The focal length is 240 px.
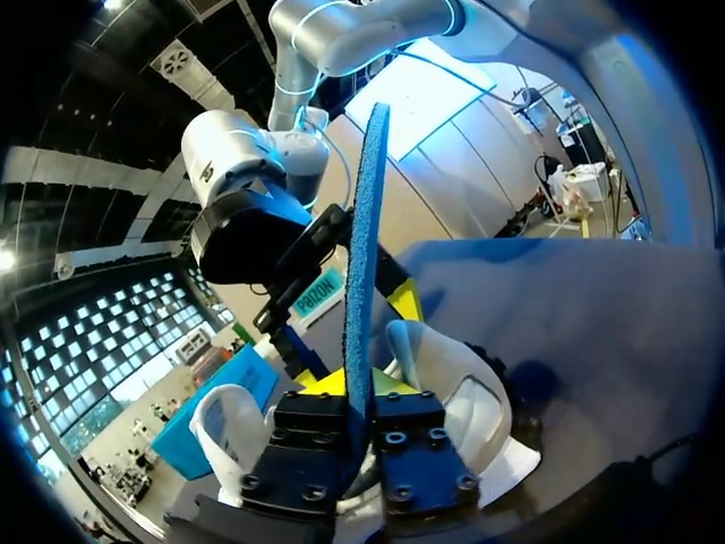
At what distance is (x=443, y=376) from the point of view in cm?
10.0

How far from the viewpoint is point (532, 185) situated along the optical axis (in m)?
1.942

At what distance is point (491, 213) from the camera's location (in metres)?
2.042

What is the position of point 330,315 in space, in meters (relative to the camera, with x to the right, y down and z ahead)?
(-0.119, 0.148, 0.926)

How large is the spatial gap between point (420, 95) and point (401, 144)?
0.433 metres

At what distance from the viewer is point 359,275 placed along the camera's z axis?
0.081 m

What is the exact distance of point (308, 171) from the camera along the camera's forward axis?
0.308 meters

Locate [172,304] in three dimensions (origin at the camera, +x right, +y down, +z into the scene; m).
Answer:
(-5.537, 0.781, 5.443)

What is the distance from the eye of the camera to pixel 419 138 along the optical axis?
151.8 centimetres

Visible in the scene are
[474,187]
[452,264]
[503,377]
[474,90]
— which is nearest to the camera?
[503,377]

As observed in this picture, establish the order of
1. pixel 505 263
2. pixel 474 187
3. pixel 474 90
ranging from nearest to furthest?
pixel 505 263, pixel 474 90, pixel 474 187

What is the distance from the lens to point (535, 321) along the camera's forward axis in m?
0.183

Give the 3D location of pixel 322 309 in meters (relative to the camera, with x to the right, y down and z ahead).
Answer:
(-0.280, 0.236, 1.732)

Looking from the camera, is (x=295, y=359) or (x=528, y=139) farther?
(x=528, y=139)

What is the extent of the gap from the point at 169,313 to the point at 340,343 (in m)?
7.342

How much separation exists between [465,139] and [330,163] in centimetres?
131.9

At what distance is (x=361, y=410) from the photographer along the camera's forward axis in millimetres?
77

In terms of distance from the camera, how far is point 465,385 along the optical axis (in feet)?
0.313

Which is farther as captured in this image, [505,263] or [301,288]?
[505,263]

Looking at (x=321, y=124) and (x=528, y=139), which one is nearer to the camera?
(x=321, y=124)

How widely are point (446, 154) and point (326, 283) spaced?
1.602 metres

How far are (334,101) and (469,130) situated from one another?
10.654 feet

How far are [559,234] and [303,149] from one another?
1949mm
